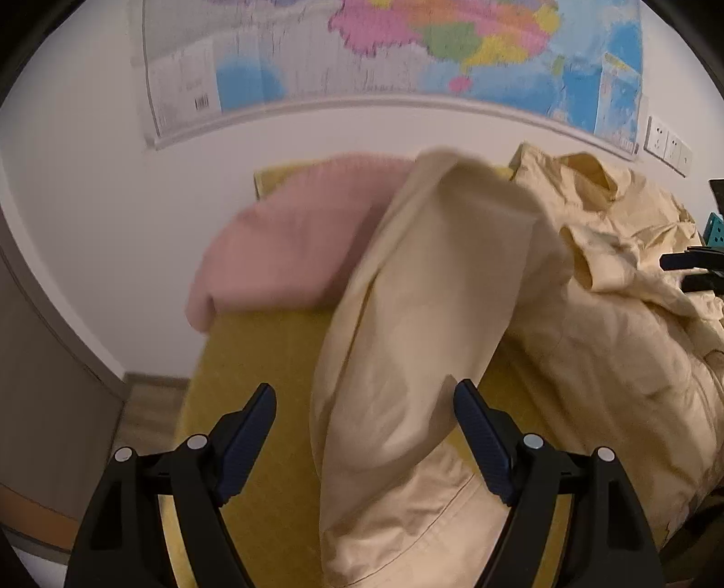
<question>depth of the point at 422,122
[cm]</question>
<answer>29.9 cm</answer>
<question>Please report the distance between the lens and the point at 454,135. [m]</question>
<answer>0.313 m</answer>
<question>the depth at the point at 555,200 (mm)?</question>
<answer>327 mm</answer>
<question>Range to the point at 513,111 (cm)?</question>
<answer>27.5 cm</answer>
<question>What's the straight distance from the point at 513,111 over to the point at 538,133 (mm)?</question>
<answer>57 mm</answer>
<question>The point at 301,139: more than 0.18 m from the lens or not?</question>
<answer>Yep</answer>
